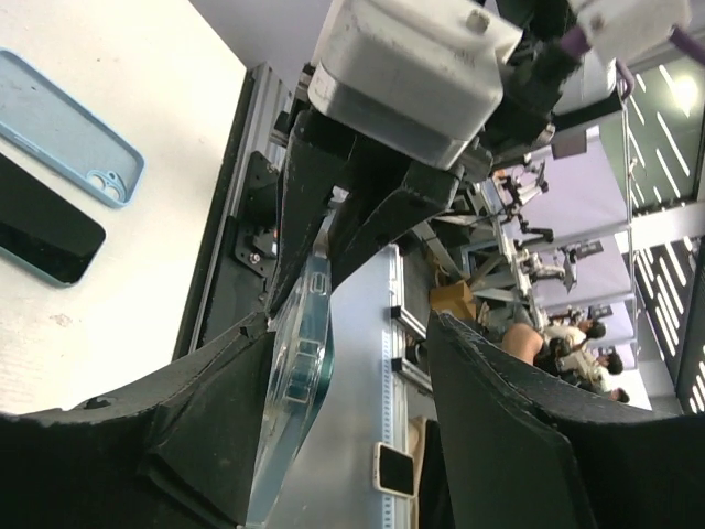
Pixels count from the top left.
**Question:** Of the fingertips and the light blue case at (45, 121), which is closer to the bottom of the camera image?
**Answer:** The fingertips

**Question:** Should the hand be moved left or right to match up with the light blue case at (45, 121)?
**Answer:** Left

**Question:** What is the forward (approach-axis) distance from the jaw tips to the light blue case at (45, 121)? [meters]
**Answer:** 0.269 m

